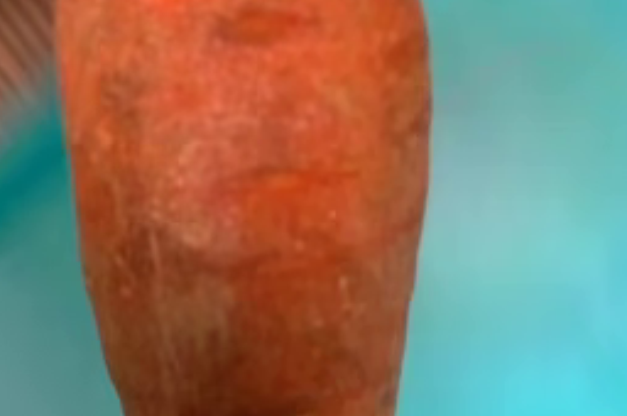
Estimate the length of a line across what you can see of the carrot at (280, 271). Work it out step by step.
Physical size ≈ 3.0 cm
Endpoints: (86, 271), (412, 271)
Apparent size = 412 - 86 = 326 px
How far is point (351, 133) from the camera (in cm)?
6.5
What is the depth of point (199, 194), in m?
0.064
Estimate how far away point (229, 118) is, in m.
0.063
